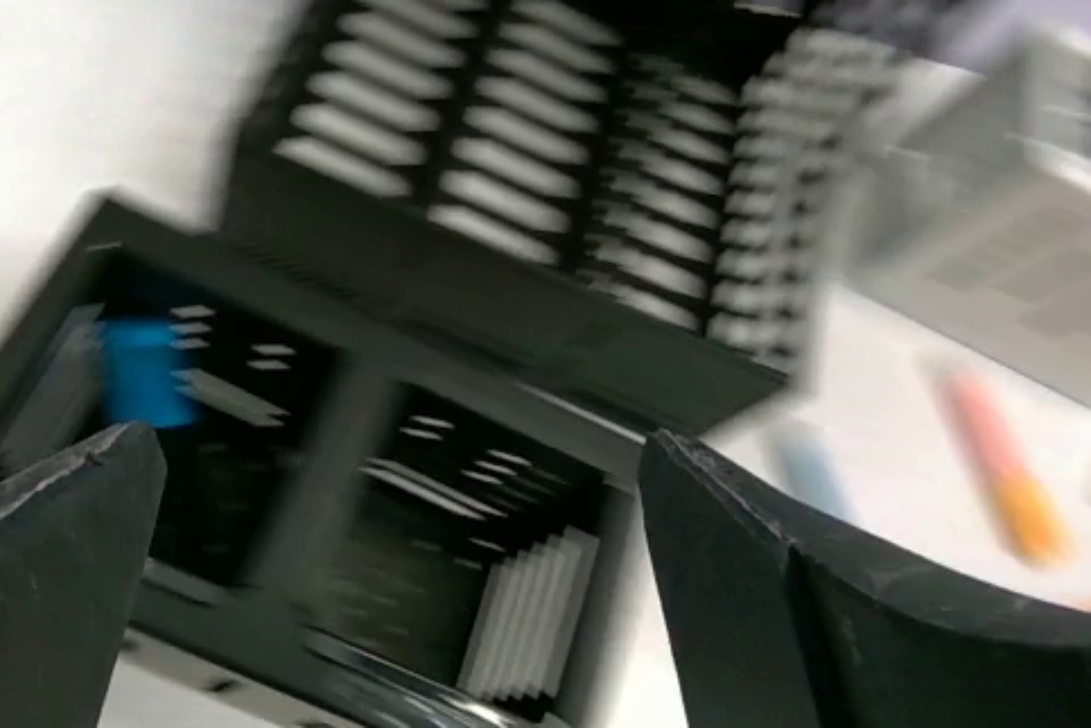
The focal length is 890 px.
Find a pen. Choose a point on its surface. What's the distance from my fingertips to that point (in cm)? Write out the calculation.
Where the fingertips would meet: at (396, 447), depth: about 14.9 cm
Pen: at (1040, 536), depth: about 46.3 cm
Ahead = object depth - fingertip depth = 46.3 - 14.9 = 31.4 cm
Right of the fingertips: about 32.9 cm
Down from the fingertips: about 8.3 cm
Distance = sqrt(ahead^2 + right^2 + down^2) = sqrt(31.4^2 + 32.9^2 + 8.3^2) = 46.2 cm
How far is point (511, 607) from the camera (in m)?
0.30
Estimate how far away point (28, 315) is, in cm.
23.7
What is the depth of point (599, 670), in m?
0.24
